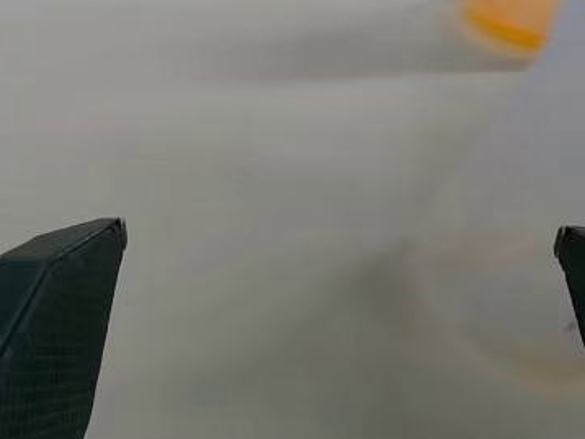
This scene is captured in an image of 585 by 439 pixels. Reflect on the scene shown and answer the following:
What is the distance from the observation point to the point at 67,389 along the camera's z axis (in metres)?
0.08

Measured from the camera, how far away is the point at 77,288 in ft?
0.26

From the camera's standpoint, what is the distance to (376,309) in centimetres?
21.1

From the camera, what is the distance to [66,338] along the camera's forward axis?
76 millimetres

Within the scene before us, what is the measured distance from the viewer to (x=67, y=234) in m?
0.09

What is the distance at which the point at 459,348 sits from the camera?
0.650 ft

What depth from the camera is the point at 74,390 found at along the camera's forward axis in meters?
0.08

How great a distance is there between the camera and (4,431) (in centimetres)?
6.2
